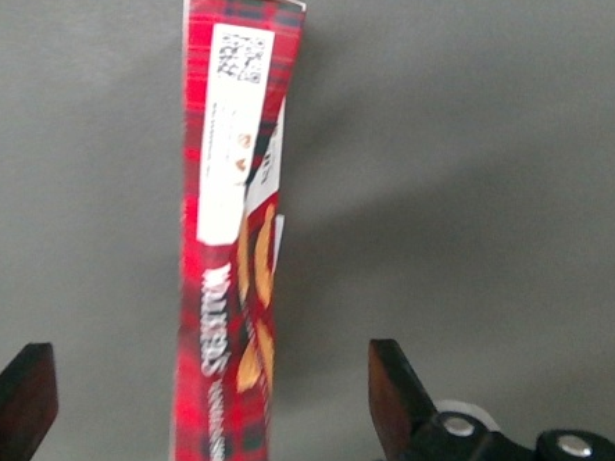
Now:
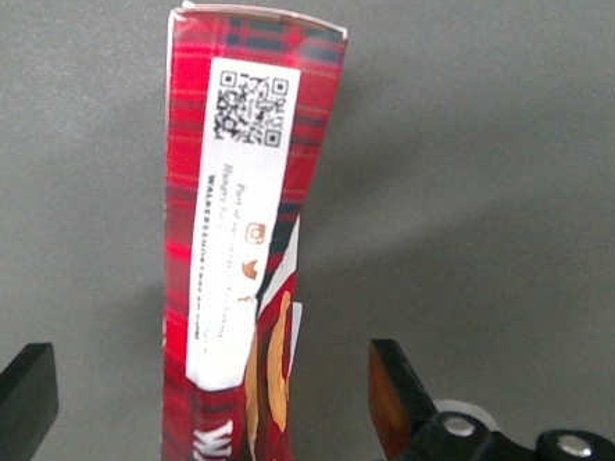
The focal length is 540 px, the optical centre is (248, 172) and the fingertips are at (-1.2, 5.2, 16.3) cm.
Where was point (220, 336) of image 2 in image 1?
[220, 206]
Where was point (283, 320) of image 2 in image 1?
[268, 226]
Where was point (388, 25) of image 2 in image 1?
out of view
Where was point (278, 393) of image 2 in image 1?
[264, 280]
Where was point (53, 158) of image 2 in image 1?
[86, 102]
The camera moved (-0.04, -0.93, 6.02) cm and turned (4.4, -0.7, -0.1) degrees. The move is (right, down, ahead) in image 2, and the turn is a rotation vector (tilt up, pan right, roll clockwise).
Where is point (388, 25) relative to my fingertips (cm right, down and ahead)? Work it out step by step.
Same point in image 1: out of view, so can't triangulate
Estimated depth ≈ 21.2 cm
Right of the camera = (x - centre x) × depth / focal length = (388 - 248) × 21.2 / 540 = 5.5 cm
Down from the camera = (y - centre y) × depth / focal length = (25 - 172) × 21.2 / 540 = -5.8 cm
From the fingertips = (right, down, depth) - fingertips = (5.5, -5.8, 21.2) - (-1.2, 5.2, 16.3) = (6.7, -11.0, 4.9) cm
Would closing now pinch that exact spot? no
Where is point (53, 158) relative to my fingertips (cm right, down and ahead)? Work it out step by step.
Same point in image 1: (86, 102)
Lens distortion: small
Without the rotation = (86, 102) rotated by (-4.4, 0.7, 0.1) degrees = (94, 144)
Disparity in x = 94 - 53 = 41 px
Pixels from centre = 94 - 248 = -154 px
Depth = (focal length × move right - pixels from centre × move ahead) / disparity = (540 × (-0.04) - (-154) × 6.02) / 41 = (-21.6 - (-927.08)) / 41 = 905.48 / 41 = 22.1 cm
Right of the camera = (x - centre x) × depth / focal length = (53 - 248) × 22.1 / 540 = -8.0 cm
Down from the camera = (y - centre y) × depth / focal length = (158 - 172) × 22.1 / 540 = -0.6 cm
From the fingertips = (right, down, depth) - fingertips = (-8.0, -0.6, 22.1) - (-1.2, 5.2, 16.3) = (-6.8, -5.8, 5.8) cm
Would closing now pinch that exact spot? no
